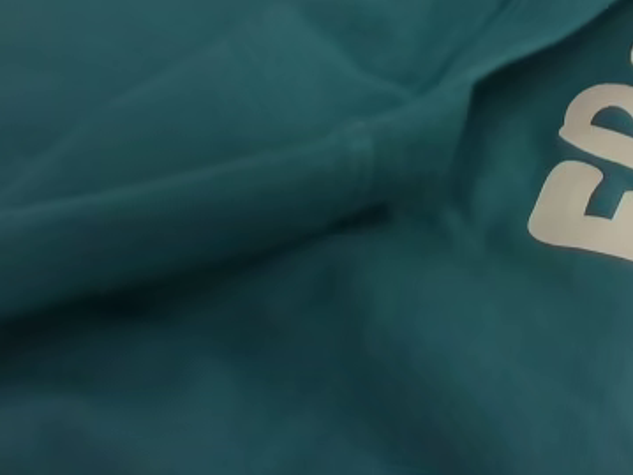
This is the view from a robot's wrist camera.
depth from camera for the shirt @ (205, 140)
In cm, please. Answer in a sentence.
The estimated depth of the shirt @ (205, 140) from the camera is 27 cm.

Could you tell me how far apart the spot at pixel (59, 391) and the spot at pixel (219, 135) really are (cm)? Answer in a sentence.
Measured point to point, the spot at pixel (59, 391) and the spot at pixel (219, 135) are 8 cm apart.

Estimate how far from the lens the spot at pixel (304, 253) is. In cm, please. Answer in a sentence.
The distance between the lens and the spot at pixel (304, 253) is 26 cm.

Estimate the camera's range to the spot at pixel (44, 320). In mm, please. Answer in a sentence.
From the viewpoint of this photo, the spot at pixel (44, 320) is 251 mm away.

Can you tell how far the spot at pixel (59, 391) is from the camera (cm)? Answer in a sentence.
Looking through the camera, the spot at pixel (59, 391) is about 23 cm away.

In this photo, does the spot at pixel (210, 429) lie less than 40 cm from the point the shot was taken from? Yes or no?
Yes

